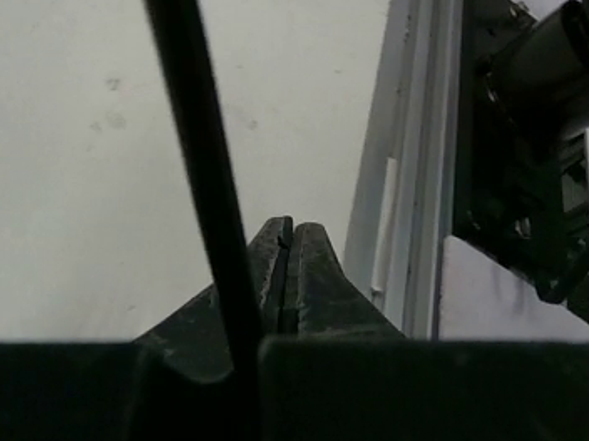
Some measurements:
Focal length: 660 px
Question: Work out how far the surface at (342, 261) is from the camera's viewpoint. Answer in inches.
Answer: Depth: 10.2 inches.

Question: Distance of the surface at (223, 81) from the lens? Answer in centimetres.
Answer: 26.3 centimetres, roughly.

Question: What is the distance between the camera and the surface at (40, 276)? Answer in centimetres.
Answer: It's 19.3 centimetres away.

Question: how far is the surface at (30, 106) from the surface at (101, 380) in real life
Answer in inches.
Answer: Estimated: 7.8 inches.

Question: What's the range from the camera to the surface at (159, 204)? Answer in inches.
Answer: Roughly 8.8 inches from the viewpoint.

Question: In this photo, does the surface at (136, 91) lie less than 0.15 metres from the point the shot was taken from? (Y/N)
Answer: N

